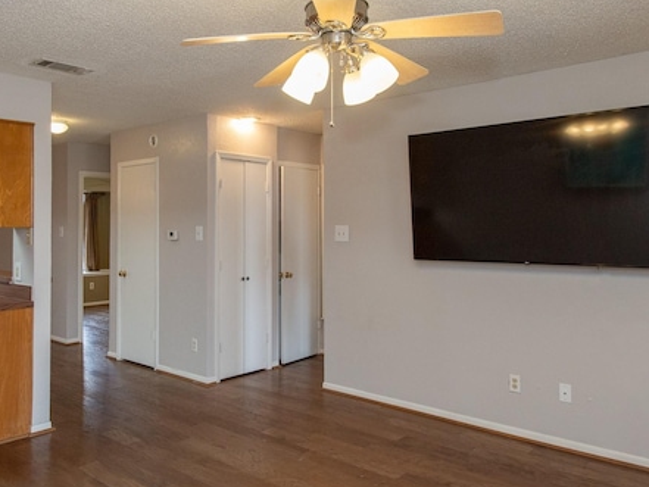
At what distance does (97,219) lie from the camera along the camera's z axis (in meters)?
9.78

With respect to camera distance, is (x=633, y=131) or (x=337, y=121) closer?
(x=633, y=131)

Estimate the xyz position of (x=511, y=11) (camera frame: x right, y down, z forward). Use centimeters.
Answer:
(87, -109, 270)

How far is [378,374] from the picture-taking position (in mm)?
4534

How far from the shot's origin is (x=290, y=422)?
407 centimetres

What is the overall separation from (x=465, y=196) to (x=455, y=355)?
113 centimetres

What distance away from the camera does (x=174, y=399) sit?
14.7ft

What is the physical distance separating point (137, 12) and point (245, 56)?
32.0 inches

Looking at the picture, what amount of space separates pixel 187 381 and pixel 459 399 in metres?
2.33

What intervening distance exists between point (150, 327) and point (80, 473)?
236cm

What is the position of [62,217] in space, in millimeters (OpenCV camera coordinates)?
(-3041, -306, 6321)

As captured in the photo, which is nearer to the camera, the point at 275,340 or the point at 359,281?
the point at 359,281

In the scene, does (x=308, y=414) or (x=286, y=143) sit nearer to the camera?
(x=308, y=414)

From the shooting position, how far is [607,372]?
11.7 ft

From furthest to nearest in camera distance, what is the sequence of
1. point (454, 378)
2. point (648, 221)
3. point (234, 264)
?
1. point (234, 264)
2. point (454, 378)
3. point (648, 221)

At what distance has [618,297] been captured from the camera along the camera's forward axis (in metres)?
3.52

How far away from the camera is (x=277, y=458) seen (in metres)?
3.45

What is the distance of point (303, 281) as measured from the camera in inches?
232

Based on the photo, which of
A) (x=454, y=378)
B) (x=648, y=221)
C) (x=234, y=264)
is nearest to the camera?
(x=648, y=221)

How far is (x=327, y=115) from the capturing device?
15.9 ft

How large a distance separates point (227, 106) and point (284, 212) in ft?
4.63

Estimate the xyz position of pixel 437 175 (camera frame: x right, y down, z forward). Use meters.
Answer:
(0.79, -0.48, 4.08)

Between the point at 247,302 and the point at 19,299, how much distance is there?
82.7 inches
